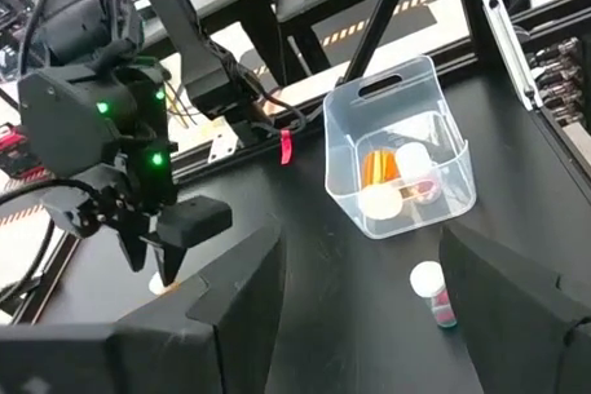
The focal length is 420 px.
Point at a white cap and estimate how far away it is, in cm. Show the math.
Pixel: (424, 277)
Opposite edges: (421, 262), (433, 296)
Span in pixels = sqrt((433 - 421)^2 + (296 - 262)^2) = 36 px
Physical span: about 2.7 cm
Distance from the camera = focal length * physical span / span in pixels = 420 * 2.7 / 36 = 31.5 cm
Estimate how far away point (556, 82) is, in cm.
59.4
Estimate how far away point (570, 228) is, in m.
0.360
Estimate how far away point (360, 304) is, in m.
0.402
